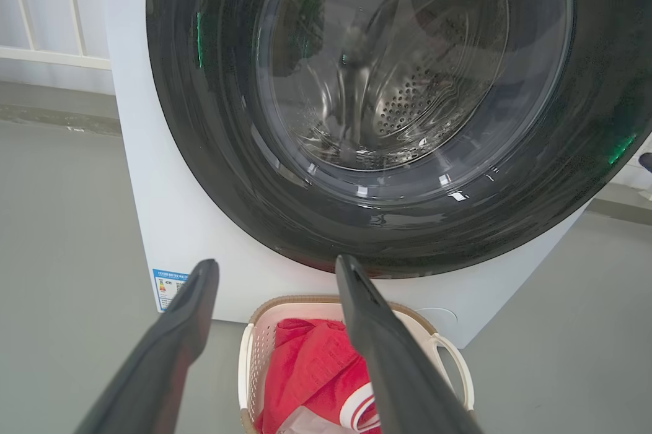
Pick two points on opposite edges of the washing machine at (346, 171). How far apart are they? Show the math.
Real span ~ 51.1 cm
Endpoints: (129, 171), (616, 171)
Span in the image = 616 - 129 = 487 px
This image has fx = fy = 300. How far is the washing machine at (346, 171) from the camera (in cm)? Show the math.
Distance from the camera = focal length * real span / span in the image = 300 * 51.1 / 487 = 31.5 cm
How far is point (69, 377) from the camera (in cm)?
41.1
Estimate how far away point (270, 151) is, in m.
0.340
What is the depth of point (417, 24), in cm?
27.9
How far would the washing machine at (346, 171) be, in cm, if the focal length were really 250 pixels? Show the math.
Distance from the camera = focal length * real span / span in the image = 250 * 51.1 / 487 = 26.2 cm
